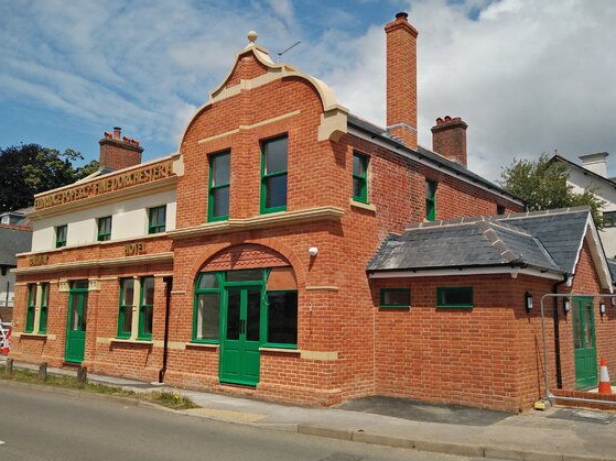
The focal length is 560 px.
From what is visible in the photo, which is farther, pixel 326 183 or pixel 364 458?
pixel 326 183

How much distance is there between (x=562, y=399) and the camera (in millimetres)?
11717

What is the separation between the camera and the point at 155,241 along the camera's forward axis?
724 inches

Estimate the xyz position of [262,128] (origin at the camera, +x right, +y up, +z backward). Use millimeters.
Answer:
(-1186, 2691, -14684)

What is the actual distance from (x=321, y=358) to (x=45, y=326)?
49.7 ft

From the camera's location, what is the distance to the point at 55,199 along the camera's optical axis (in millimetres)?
23301

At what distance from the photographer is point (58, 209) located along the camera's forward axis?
916 inches

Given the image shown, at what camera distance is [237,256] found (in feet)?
48.3

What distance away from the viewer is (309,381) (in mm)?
12545

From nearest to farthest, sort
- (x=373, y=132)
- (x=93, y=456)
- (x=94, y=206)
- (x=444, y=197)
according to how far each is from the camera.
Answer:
(x=93, y=456)
(x=373, y=132)
(x=444, y=197)
(x=94, y=206)

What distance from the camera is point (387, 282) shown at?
1392cm

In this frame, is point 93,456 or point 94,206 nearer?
point 93,456

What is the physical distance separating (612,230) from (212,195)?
28.2 m

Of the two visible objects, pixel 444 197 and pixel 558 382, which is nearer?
pixel 558 382

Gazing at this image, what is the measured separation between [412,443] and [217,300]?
7713mm

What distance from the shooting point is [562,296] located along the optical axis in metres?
13.2

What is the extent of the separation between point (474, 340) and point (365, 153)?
5.40m

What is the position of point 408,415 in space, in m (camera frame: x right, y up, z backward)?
(2.00, -3.70, -11.17)

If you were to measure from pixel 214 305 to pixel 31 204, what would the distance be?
48.2 m

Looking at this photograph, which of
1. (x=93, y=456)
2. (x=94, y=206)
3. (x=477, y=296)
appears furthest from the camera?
(x=94, y=206)

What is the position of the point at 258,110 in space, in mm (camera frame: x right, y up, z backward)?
(-1321, 3199, -14896)

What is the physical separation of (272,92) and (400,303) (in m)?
6.31

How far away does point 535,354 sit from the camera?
40.1ft
